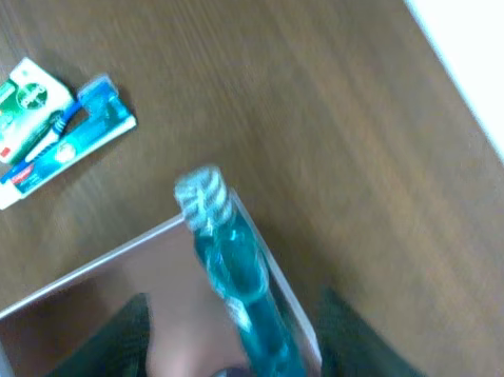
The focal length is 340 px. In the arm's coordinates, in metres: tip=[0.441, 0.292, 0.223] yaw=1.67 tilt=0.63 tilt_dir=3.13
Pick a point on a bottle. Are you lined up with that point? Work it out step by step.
Bottle: pixel (227, 244)
Going straight down, the gripper lands at: (202, 271)
Offset right in the picture ~ 0.013 m
Offset up in the picture ~ 0.022 m
Picture right, in the arm's axes = (cos(yaw), sin(yaw)) = (cos(1.67), sin(1.67)) = (-0.099, 0.995)
Picture up, in the arm's axes = (-sin(yaw), cos(yaw)) = (-0.995, -0.099)
Move = offset right * picture right + offset up * picture up = 0.013 * (-0.099, 0.995) + 0.022 * (-0.995, -0.099) = (-0.023, 0.011) m
Target = tip + move = (0.441, 0.292) + (-0.023, 0.011) = (0.418, 0.303) m
Distance to move = sqrt((-0.023)**2 + 0.011**2) = 0.025 m
Lined up (within 0.02 m)? 0.025 >= 0.02, so no
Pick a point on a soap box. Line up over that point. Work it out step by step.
Soap box: pixel (8, 123)
Going straight down, the gripper lands at: (202, 271)
Offset right in the picture ~ -0.176 m
Offset up in the picture ~ 0.130 m
Picture right, in the arm's axes = (cos(yaw), sin(yaw)) = (cos(1.67), sin(1.67)) = (-0.099, 0.995)
Picture up, in the arm's axes = (-sin(yaw), cos(yaw)) = (-0.995, -0.099)
Move = offset right * picture right + offset up * picture up = -0.176 * (-0.099, 0.995) + 0.130 * (-0.995, -0.099) = (-0.112, -0.188) m
Target = tip + move = (0.441, 0.292) + (-0.112, -0.188) = (0.329, 0.104) m
Distance to move = sqrt((-0.112)**2 + (-0.188)**2) = 0.219 m
Lined up already (within 0.02 m)? 0.219 >= 0.02, so no
